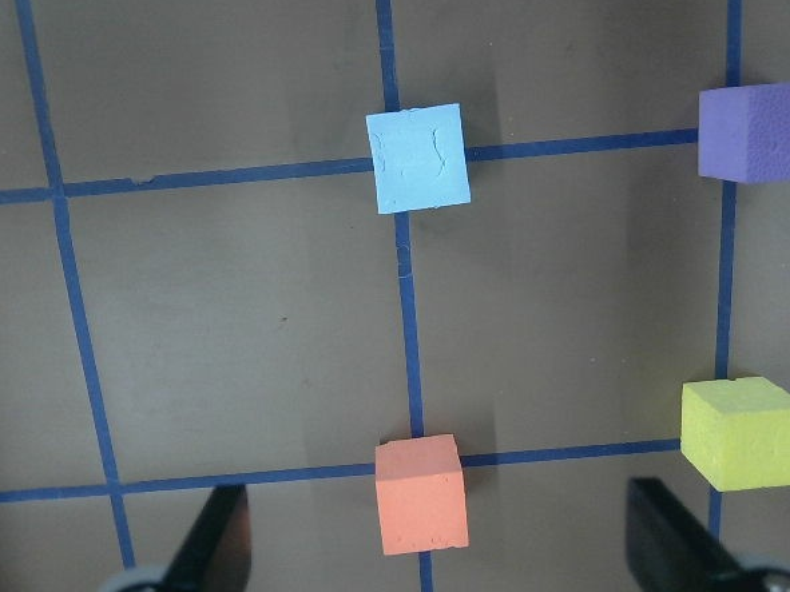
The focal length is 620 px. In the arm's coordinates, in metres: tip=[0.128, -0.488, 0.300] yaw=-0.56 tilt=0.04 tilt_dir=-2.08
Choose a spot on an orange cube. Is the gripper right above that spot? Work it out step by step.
Orange cube: at (419, 471)
Where the gripper would land: (403, 286)
Error right in the picture: about 0.008 m
Error up in the picture: about -0.125 m
Picture right, in the arm's axes = (cos(yaw), sin(yaw)) = (cos(-0.56), sin(-0.56)) = (0.847, -0.531)
Picture up, in the arm's axes = (-sin(yaw), cos(yaw)) = (0.531, 0.847)
Move = error right * picture right + error up * picture up = 0.008 * (0.847, -0.531) + (-0.125) * (0.531, 0.847) = (-0.060, -0.110) m
Target = tip + move = (0.128, -0.488) + (-0.060, -0.110) = (0.068, -0.598) m
Length of the move = sqrt((-0.060)^2 + (-0.110)^2) = 0.125 m
Lined up (within 0.02 m)? 0.125 >= 0.02, so no
